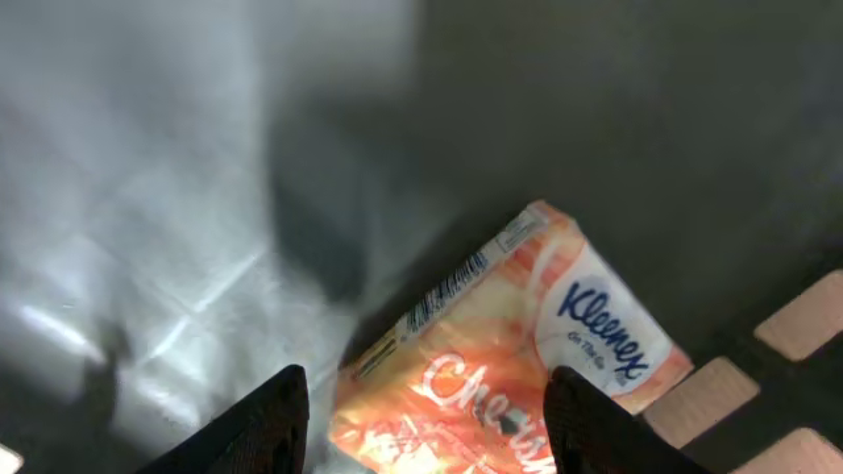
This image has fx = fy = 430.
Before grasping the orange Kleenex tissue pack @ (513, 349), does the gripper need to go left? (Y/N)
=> N
